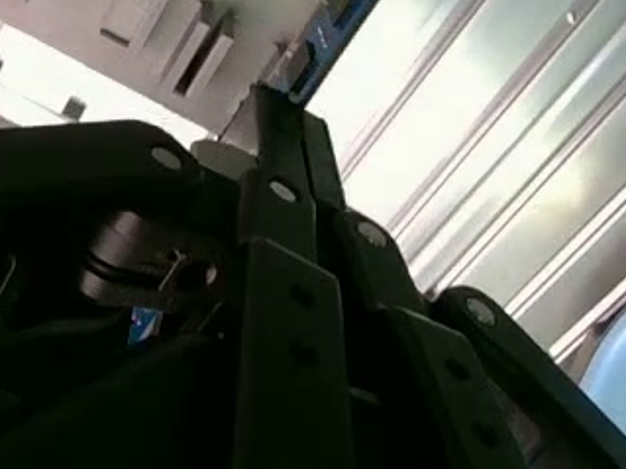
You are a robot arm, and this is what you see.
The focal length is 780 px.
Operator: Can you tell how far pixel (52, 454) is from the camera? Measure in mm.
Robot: 68 mm from the camera.
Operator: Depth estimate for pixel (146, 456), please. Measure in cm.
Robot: The depth is 7.4 cm.
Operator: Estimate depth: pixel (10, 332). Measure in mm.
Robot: 97 mm or so.
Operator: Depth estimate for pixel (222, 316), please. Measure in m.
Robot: Approximately 0.096 m.
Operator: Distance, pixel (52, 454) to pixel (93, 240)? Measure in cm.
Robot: Roughly 4.5 cm in a straight line.
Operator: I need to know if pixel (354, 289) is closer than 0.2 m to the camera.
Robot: Yes
